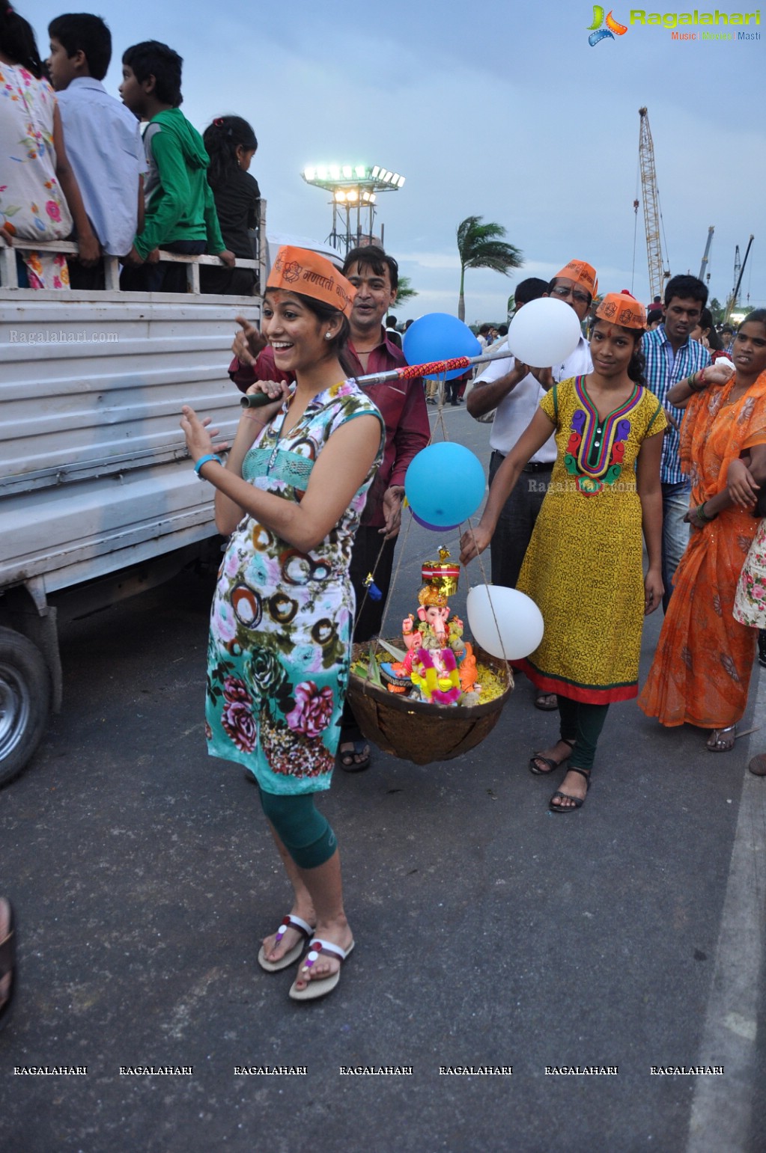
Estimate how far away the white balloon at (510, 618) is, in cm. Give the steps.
Edges: (468, 622), (543, 622)
Real size ≈ 27.6 cm
Size in the image = 543 - 468 = 75 px
Focal length ≈ 820 px
Depth = focal length * real size / size in the image = 820 * 27.6 / 75 = 301.8 cm
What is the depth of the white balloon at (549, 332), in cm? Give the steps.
Edges: (508, 334), (581, 333)
Real size ≈ 27.4 cm
Size in the image = sqrt((581 - 508)^2 + (334 - 333)^2) = 73 px
Depth = focal length * real size / size in the image = 820 * 27.4 / 73 = 307.8 cm
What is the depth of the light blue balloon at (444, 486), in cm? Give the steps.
Edges: (444, 441), (444, 531)
Real size ≈ 30.8 cm
Size in the image = 531 - 441 = 90 px
Depth = focal length * real size / size in the image = 820 * 30.8 / 90 = 280.6 cm
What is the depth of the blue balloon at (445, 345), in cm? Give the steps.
Edges: (402, 349), (482, 349)
Real size ≈ 30.1 cm
Size in the image = 482 - 402 = 80 px
Depth = focal length * real size / size in the image = 820 * 30.1 / 80 = 308.5 cm
